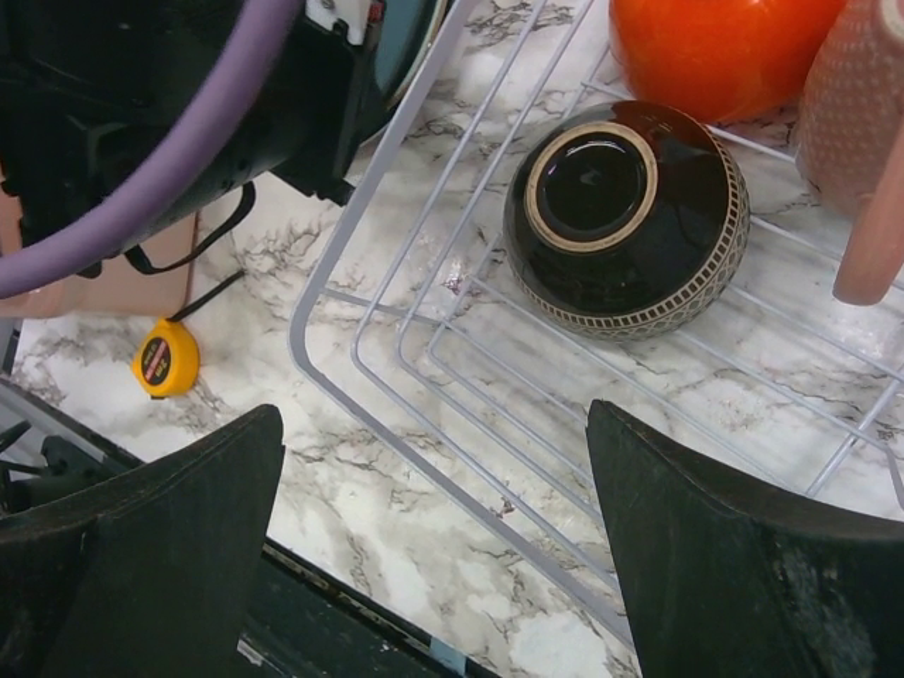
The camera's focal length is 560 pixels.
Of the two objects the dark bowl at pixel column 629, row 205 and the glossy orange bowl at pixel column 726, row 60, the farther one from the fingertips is the glossy orange bowl.
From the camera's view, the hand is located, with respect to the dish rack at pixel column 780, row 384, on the left.
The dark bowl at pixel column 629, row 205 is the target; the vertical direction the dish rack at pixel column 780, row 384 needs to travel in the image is up.
